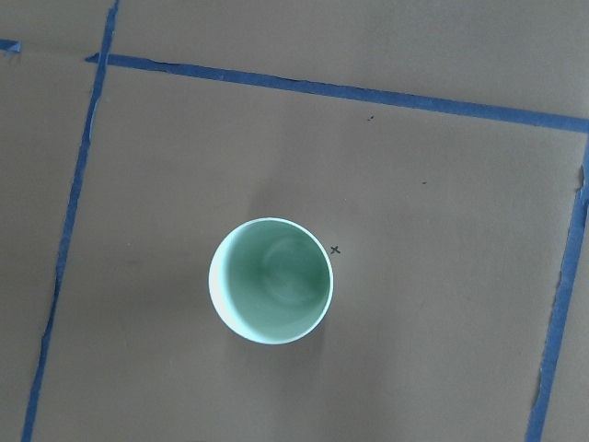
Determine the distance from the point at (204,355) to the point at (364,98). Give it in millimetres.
245 mm
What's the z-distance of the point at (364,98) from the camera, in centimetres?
33.2 cm
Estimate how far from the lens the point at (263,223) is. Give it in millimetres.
264 mm
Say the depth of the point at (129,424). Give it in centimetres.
36.2 cm
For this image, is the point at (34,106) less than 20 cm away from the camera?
No
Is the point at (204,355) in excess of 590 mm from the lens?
No
